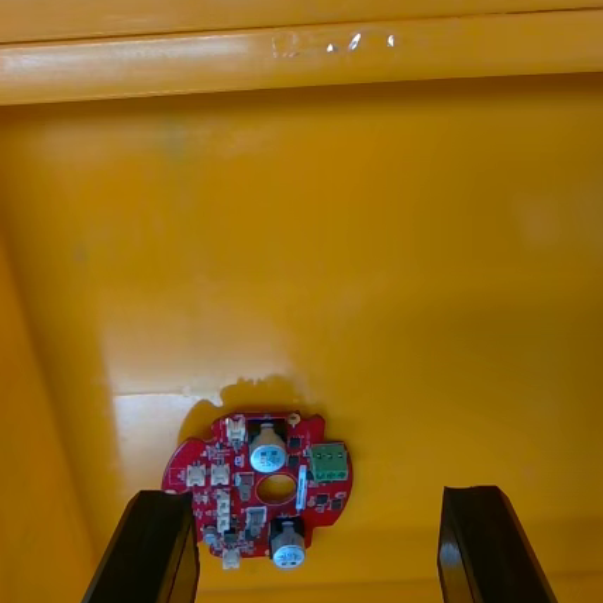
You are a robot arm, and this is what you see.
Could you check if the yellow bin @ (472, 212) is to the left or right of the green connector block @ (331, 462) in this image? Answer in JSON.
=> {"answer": "right"}
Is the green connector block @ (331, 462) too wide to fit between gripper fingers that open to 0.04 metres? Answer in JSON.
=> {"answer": false}
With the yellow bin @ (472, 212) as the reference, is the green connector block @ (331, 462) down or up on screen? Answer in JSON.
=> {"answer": "down"}
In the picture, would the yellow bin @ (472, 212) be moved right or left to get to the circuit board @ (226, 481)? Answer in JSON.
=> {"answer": "left"}
